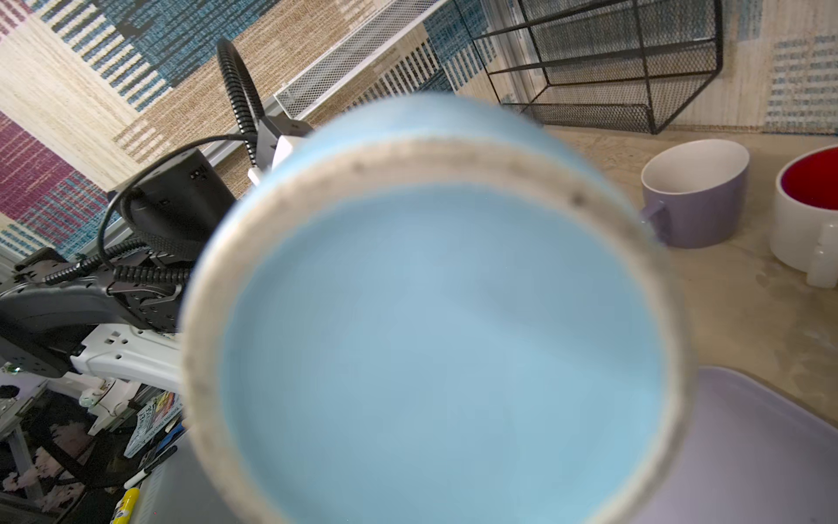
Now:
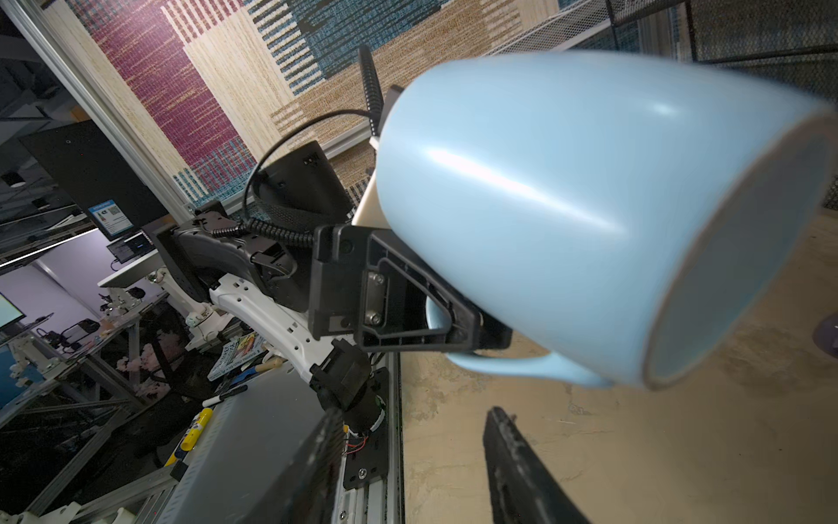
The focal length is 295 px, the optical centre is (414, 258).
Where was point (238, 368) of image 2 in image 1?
[162, 431]
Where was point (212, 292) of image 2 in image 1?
[76, 359]
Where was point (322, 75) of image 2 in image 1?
[167, 83]
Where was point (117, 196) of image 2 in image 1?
out of view
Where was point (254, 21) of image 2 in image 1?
[54, 30]
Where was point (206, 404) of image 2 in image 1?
[129, 484]
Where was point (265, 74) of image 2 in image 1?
[90, 93]
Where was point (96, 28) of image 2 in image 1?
out of view
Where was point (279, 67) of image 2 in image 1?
[107, 81]
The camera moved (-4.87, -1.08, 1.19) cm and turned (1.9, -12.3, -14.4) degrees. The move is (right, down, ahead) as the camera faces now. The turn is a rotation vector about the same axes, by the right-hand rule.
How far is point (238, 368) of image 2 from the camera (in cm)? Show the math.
In image 1: (162, 431)
Lens distortion: small, but non-square pixels can throw off triangulation
Depth ≈ 89.2 cm
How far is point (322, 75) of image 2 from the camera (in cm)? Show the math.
In image 1: (167, 83)
Lens distortion: small, but non-square pixels can throw off triangulation
Depth ≈ 58.9 cm
